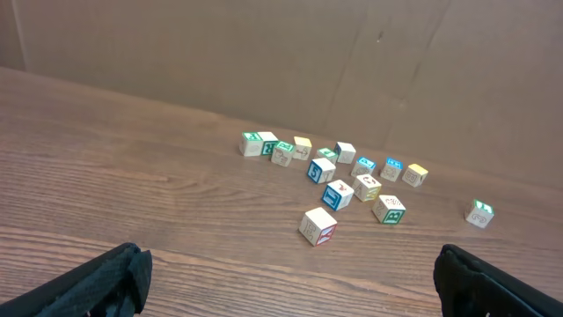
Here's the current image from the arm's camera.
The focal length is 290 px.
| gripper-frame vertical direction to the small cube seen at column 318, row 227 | Down. |
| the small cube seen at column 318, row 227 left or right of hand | Right. |
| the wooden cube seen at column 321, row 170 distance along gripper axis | 33.2 cm. |
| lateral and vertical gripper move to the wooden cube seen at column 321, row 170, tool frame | Right: 6.2 cm, down: 14.5 cm. |
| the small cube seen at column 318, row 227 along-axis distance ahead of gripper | 19.5 cm. |
